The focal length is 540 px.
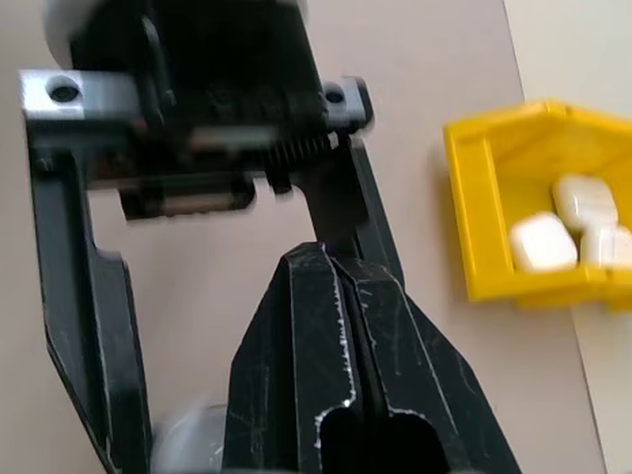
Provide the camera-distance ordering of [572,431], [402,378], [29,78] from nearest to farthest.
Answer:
[402,378] < [29,78] < [572,431]

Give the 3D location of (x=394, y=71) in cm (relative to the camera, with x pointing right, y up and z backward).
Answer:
(5.5, 11.5, -37.4)

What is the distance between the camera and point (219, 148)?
0.122 metres

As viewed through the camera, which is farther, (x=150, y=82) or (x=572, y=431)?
(x=572, y=431)

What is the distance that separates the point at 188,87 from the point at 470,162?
251 mm

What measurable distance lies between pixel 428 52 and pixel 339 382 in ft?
1.244

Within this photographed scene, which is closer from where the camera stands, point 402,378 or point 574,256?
point 402,378

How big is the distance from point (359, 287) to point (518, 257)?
11.95 inches

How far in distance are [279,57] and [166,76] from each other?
2.8 cm

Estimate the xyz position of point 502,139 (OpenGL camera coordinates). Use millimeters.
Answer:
(118, 62, -344)

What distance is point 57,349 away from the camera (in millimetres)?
98

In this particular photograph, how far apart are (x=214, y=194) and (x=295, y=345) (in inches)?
3.34

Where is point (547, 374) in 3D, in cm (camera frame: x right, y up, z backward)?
(14.5, -8.6, -34.1)

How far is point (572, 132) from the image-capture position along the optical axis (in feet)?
1.140

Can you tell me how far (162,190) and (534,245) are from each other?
0.284 metres

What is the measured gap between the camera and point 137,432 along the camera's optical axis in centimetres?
9.8

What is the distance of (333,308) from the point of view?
0.070m

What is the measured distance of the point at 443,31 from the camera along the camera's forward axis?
41.5 cm

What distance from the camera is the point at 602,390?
0.355 m

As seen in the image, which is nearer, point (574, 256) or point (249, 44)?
point (249, 44)

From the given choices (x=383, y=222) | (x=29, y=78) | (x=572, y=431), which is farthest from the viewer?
(x=572, y=431)

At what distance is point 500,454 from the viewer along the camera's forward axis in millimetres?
59

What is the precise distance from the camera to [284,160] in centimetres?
13.9
